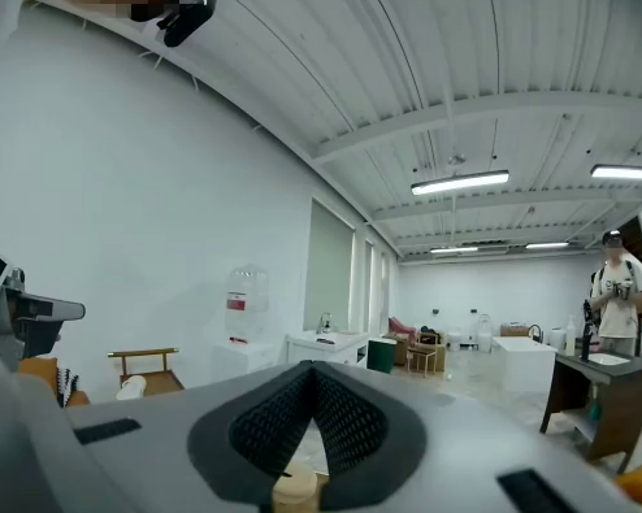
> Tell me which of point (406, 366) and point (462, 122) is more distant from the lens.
Point (406, 366) is further.
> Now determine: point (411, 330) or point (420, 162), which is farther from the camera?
Looks like point (411, 330).
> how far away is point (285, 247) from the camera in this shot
Close to 197 centimeters.
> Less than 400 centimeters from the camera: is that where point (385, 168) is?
Yes
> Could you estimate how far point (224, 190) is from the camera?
The depth is 143 centimeters.
